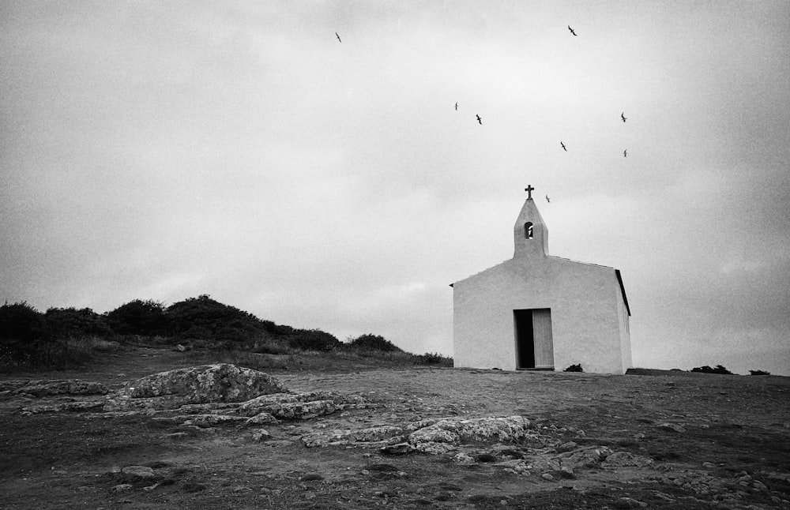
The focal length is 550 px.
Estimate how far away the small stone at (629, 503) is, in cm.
608.6
